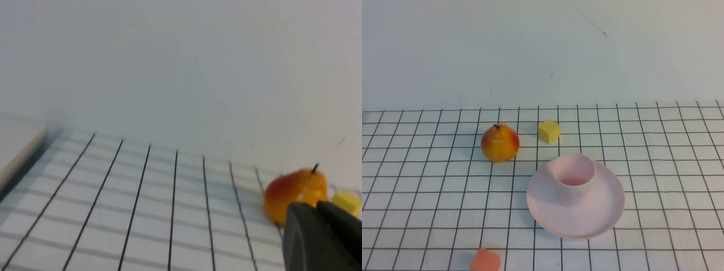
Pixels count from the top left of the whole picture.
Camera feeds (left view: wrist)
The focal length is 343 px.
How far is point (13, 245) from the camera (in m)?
0.343
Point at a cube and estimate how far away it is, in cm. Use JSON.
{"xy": [346, 202], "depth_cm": 52.4}
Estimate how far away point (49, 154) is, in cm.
51.7
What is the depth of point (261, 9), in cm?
51.9
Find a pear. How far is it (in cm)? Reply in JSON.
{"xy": [292, 192], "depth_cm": 46.1}
